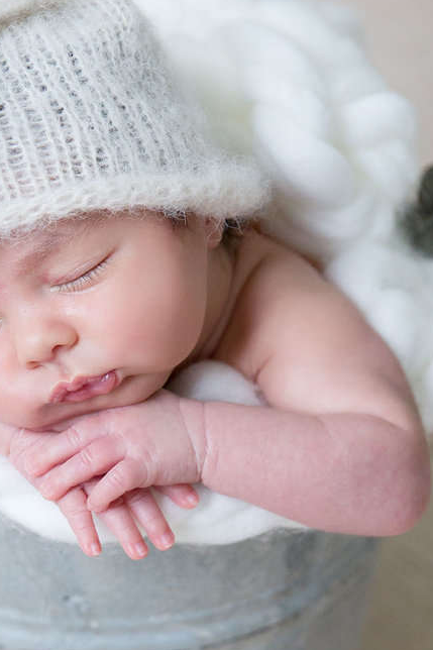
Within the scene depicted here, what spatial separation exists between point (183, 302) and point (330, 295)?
0.11 meters

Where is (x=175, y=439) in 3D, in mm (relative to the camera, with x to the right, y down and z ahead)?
(-19, 52, 728)

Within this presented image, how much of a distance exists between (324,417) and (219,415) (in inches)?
2.1

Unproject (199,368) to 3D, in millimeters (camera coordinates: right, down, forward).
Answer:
(-9, 22, 808)

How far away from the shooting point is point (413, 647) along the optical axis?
3.65 feet

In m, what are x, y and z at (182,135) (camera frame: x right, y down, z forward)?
(-0.02, -0.08, 0.73)

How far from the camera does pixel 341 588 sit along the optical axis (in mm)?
879

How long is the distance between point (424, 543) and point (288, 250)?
41 cm

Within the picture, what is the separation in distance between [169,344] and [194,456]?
0.05 metres

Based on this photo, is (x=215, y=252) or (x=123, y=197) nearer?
(x=123, y=197)

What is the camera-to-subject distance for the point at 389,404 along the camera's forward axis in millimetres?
766

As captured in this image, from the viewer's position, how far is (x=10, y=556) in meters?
0.78

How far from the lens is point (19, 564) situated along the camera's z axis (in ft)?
2.57

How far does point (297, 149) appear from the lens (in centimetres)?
81

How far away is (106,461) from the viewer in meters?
0.72

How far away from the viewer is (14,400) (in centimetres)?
73

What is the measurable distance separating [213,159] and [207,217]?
1.3 inches

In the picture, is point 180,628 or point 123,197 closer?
point 123,197

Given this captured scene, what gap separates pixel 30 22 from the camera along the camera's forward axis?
2.38ft

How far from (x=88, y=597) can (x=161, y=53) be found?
0.87 ft
